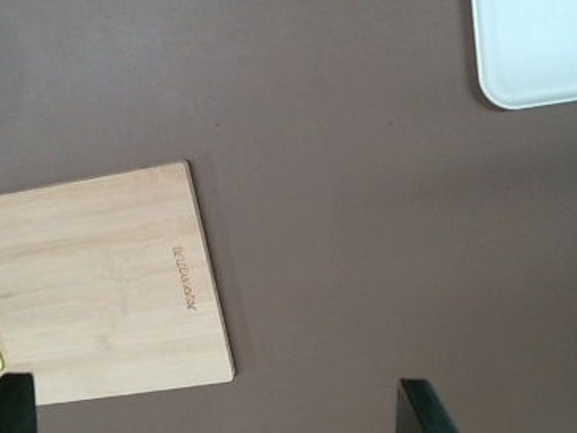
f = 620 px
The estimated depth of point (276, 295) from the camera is 64.5 centimetres.
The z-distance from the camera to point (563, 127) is 58.7 centimetres.
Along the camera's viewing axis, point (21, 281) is 63.9 centimetres out.
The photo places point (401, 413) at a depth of 15.0 centimetres.
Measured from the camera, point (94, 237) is 62.3 centimetres away.
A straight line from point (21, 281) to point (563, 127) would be 56.5 centimetres long.
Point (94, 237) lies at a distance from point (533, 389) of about 48.1 centimetres.
